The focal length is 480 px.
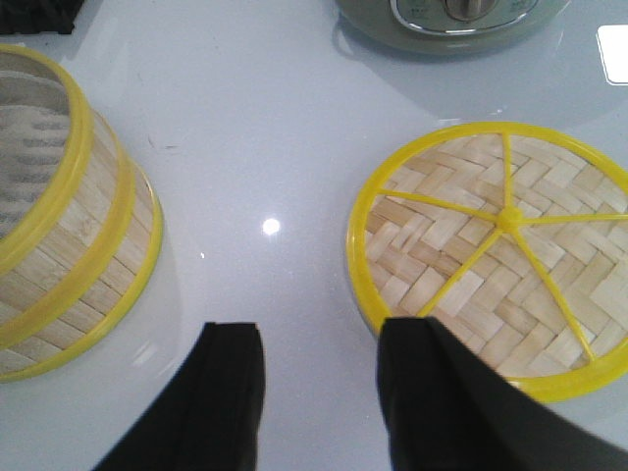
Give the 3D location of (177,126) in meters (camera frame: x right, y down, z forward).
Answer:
(-0.129, -0.095, 0.470)

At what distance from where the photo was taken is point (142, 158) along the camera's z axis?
17.89 inches

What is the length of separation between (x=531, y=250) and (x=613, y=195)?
0.086m

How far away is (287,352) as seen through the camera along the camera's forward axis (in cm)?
34.8

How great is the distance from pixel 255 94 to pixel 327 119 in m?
0.081

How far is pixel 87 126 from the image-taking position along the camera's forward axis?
0.313 m

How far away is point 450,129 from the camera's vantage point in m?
0.405

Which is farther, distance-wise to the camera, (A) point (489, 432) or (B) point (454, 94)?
(B) point (454, 94)

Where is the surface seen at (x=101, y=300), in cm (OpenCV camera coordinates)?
(-15.0, 5.5, 34.9)

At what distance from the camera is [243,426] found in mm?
77

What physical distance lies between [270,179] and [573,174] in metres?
0.239

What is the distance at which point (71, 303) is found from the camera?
325mm

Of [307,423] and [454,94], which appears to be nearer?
[307,423]

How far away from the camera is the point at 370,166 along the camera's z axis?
0.420 metres

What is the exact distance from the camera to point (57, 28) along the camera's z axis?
553 mm

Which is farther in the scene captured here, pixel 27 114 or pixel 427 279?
pixel 27 114

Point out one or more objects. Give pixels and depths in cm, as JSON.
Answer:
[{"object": "woven lid", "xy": [496, 255], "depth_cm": 32.4}]

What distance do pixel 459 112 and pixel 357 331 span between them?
0.731 feet
